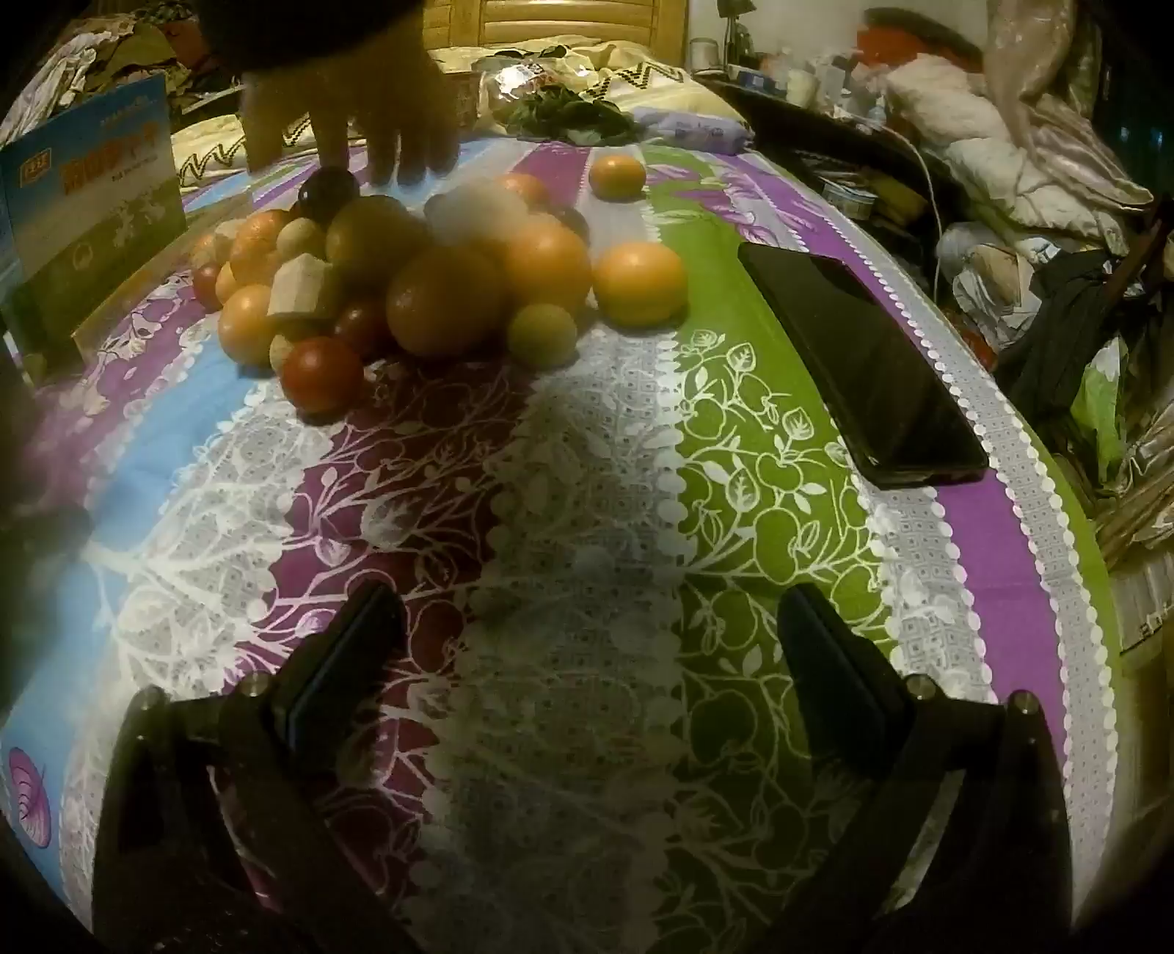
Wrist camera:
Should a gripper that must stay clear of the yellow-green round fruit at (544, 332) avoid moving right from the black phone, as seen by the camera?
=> no
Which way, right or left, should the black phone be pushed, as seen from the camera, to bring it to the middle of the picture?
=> left
